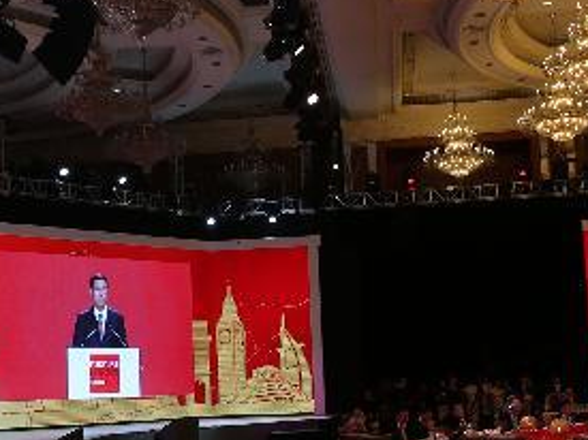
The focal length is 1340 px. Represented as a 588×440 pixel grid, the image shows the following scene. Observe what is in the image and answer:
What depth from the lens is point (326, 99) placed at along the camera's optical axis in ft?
55.9

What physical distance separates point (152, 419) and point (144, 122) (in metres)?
6.70

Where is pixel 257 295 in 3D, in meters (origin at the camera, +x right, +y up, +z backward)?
(-0.54, -1.10, -19.42)

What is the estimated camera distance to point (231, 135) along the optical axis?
69.4ft

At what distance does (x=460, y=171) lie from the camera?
1599 centimetres

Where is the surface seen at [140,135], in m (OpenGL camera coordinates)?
(-1.49, 0.82, -12.89)

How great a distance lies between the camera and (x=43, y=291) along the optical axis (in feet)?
57.5

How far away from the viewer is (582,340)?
1843cm

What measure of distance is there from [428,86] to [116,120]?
9.67 metres

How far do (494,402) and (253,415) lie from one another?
16.8 feet

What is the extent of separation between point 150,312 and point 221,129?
3.75 m

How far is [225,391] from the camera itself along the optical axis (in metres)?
19.4

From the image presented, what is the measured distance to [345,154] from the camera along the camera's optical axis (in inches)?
809

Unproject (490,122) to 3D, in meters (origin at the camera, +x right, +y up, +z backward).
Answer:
(2.96, 1.48, -20.64)

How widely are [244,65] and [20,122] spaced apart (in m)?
4.59

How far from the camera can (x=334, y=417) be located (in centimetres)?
1822

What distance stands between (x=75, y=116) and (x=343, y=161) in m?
9.69

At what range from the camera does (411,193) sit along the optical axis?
18.9m
